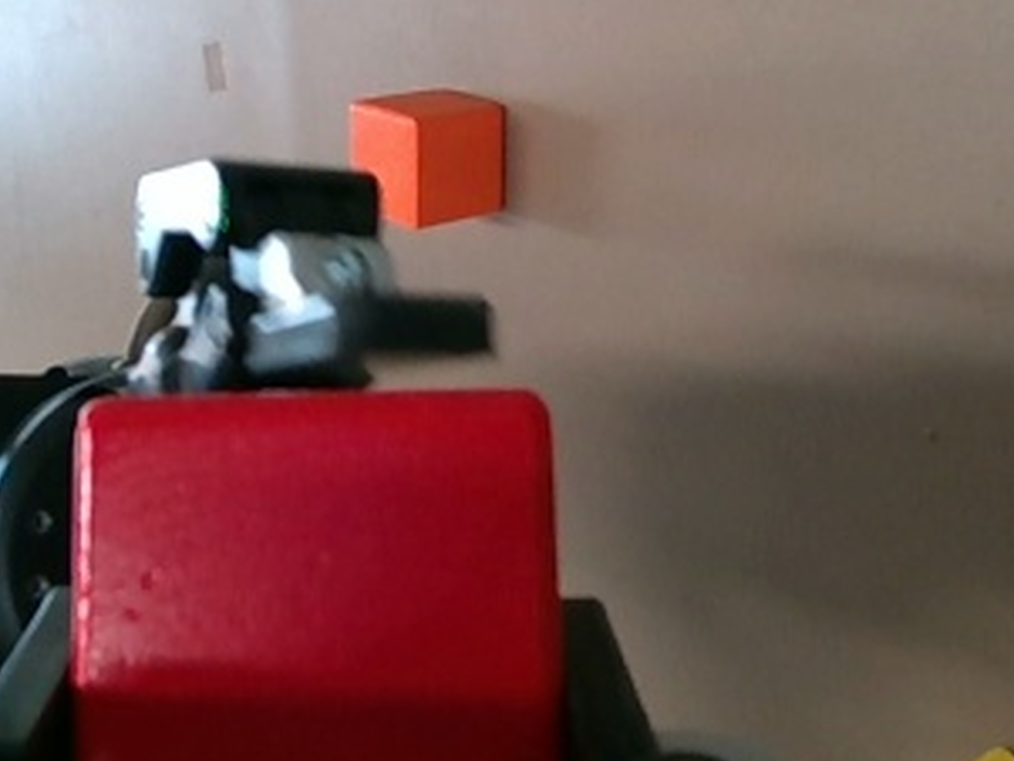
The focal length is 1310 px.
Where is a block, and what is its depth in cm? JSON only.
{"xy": [314, 638], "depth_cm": 13.7}
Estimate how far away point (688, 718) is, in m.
0.533
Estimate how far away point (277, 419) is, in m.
0.143
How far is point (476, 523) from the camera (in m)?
0.140
